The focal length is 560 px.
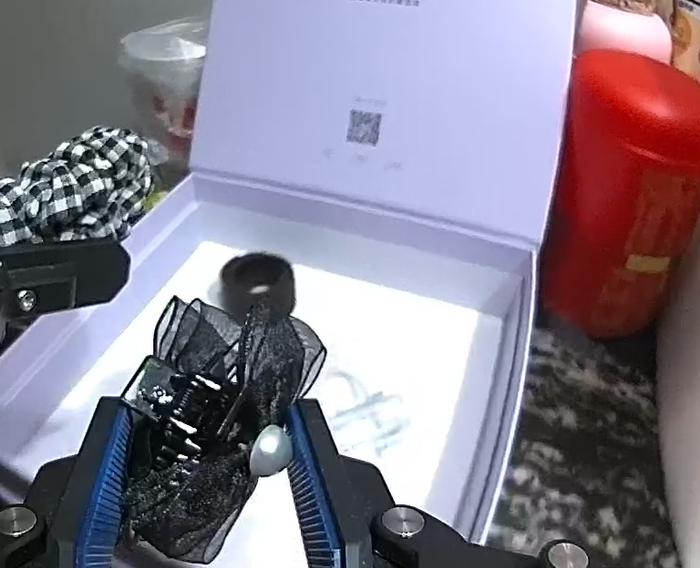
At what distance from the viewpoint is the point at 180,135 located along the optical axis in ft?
1.196

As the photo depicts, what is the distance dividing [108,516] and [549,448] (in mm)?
245

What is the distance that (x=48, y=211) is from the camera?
12.9cm

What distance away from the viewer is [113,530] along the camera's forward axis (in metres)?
0.087

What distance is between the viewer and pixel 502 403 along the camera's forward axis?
10.22 inches

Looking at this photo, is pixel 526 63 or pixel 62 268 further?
pixel 526 63

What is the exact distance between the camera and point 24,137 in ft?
2.453

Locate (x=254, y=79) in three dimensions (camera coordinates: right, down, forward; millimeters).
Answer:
(-55, -126, 326)

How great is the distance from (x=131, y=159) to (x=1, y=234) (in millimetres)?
49

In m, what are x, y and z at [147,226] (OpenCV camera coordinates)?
(-0.119, -0.034, 0.315)

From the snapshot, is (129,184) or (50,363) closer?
(129,184)

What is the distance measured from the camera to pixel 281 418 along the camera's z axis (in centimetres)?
11.6

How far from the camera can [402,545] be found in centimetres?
7.7

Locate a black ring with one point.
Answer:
[260, 283]

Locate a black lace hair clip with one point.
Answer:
(212,427)

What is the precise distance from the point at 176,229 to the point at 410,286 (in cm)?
15.2

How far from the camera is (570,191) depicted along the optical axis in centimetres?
29.8

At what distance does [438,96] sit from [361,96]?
45 millimetres

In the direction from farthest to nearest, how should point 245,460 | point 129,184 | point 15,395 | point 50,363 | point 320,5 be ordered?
point 320,5, point 50,363, point 15,395, point 129,184, point 245,460
